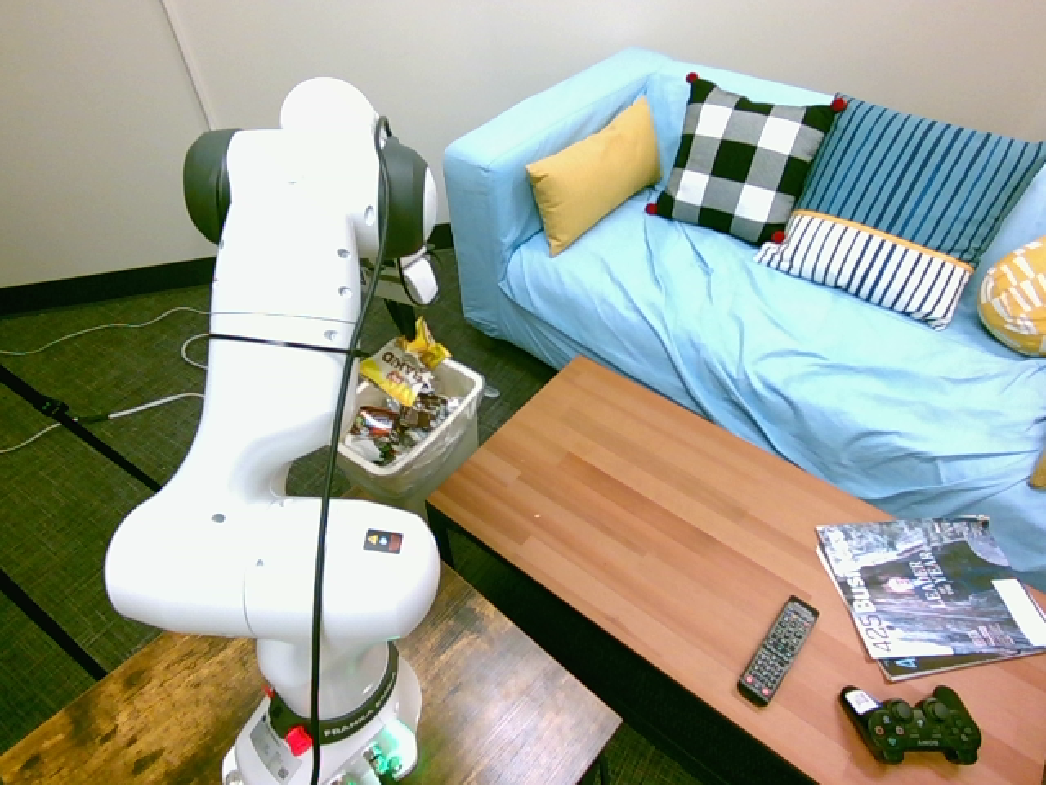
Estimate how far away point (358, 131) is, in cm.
61.5
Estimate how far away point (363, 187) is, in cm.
54.8
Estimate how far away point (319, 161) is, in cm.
54.2
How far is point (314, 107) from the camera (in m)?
0.606
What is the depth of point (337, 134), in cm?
56.8
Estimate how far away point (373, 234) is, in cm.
56.9
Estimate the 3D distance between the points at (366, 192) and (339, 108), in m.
0.124
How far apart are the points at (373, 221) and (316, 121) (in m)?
0.133
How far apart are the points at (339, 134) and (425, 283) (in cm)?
49.9
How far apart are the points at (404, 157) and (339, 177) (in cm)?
6.0
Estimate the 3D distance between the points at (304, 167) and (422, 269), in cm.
52.0
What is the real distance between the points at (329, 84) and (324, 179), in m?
0.139
